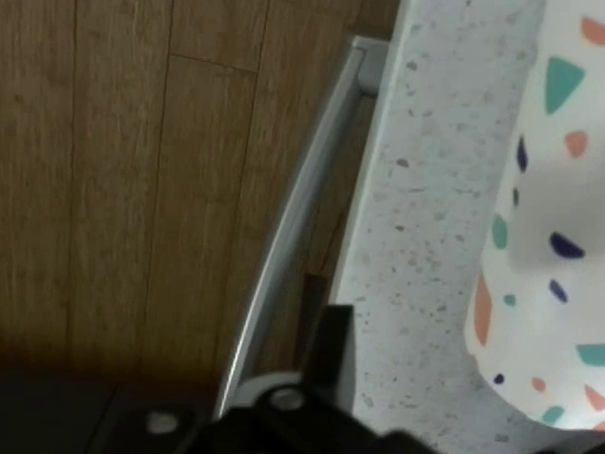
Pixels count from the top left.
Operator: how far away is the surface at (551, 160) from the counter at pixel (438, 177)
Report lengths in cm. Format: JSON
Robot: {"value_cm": 6.8}
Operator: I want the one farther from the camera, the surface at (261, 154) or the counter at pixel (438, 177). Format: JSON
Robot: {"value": "surface at (261, 154)"}
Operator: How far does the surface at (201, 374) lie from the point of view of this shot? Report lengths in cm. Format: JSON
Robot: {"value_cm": 141.0}
